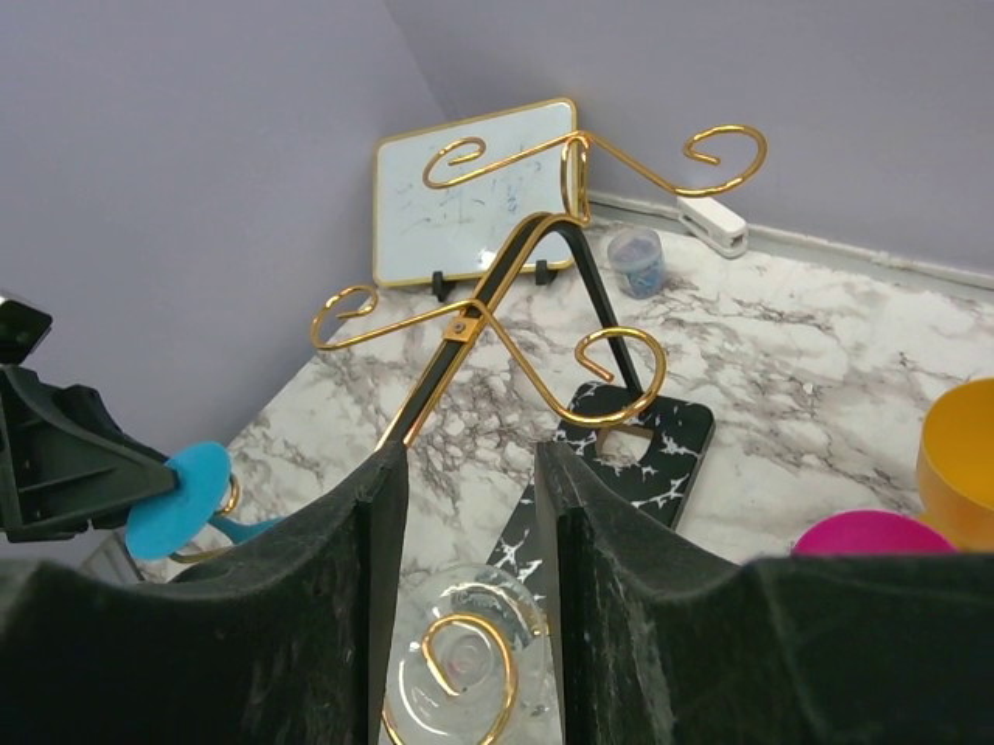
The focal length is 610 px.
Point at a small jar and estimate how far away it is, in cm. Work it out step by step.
Pixel: (637, 247)
Edges: (631, 228), (642, 299)
Apparent size = sqrt((642 - 631)^2 + (299 - 228)^2) = 72 px
Actual size: about 7.9 cm
Distance = focal length * actual size / apparent size = 610 * 7.9 / 72 = 66.9 cm
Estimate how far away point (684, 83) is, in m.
0.618
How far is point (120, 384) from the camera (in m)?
0.734
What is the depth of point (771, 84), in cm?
55.8
